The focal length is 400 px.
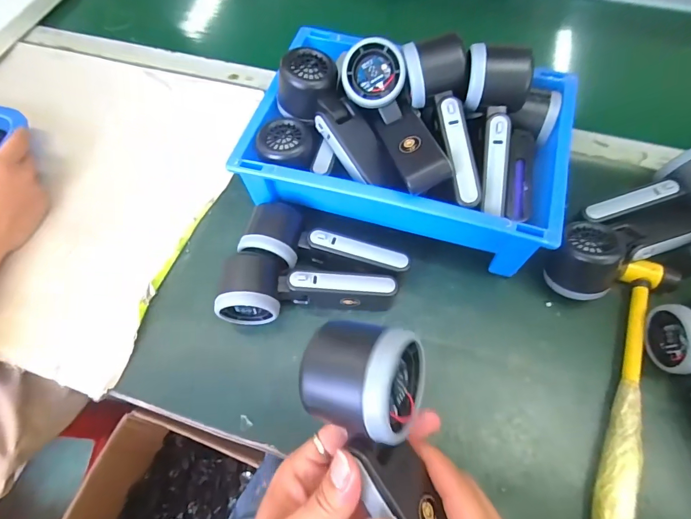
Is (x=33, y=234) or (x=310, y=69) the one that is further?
(x=33, y=234)

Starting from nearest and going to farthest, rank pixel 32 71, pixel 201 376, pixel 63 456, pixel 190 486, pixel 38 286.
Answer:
pixel 201 376 < pixel 38 286 < pixel 32 71 < pixel 190 486 < pixel 63 456

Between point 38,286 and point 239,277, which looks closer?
point 239,277

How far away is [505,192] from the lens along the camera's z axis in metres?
0.37

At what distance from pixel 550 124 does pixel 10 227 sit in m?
0.56

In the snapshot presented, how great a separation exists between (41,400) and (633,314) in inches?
30.28

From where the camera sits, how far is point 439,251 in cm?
43.0

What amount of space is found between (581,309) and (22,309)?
0.57 metres

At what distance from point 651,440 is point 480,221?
24.6 cm

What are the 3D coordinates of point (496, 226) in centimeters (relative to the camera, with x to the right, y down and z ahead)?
(12.9, -2.8, 34.5)

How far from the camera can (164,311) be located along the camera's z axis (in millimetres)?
409

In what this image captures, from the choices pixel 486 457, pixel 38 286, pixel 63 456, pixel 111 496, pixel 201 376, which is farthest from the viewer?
pixel 63 456

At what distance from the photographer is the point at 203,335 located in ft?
1.30

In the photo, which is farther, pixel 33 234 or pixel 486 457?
pixel 33 234

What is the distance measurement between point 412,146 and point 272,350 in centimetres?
22.9

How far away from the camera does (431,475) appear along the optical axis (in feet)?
0.81

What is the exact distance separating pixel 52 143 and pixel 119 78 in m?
0.13

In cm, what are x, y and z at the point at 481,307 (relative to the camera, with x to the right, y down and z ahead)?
(13.6, 4.8, 40.4)

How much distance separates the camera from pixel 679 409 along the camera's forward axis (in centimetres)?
34.6

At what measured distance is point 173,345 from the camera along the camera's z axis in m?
0.39

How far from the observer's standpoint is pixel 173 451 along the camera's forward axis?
0.92 metres

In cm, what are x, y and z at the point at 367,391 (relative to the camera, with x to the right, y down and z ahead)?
(1.0, 6.3, 19.4)

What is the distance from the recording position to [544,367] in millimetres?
371
